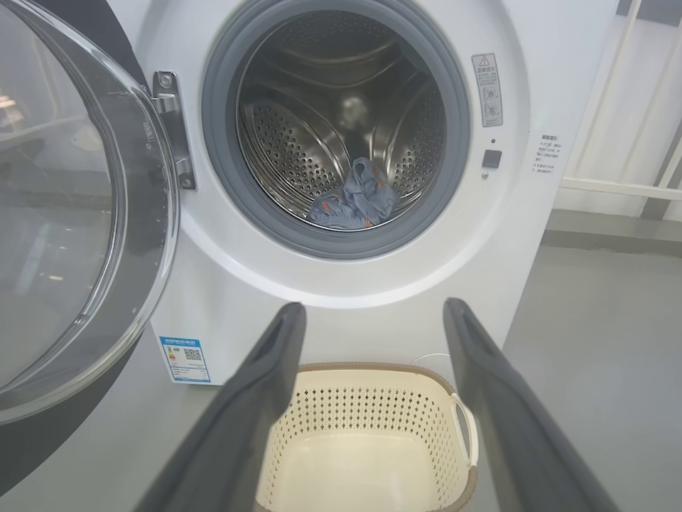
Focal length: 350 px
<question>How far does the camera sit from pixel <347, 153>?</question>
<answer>Roughly 74.6cm.</answer>
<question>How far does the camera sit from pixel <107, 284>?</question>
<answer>Roughly 33.4cm.</answer>
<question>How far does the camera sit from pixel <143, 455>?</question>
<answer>Roughly 55.2cm.</answer>
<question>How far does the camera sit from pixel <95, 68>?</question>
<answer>Roughly 25.2cm.</answer>
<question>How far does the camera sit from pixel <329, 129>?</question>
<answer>Roughly 73.8cm.</answer>
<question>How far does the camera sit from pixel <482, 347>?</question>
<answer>Roughly 7.6cm.</answer>
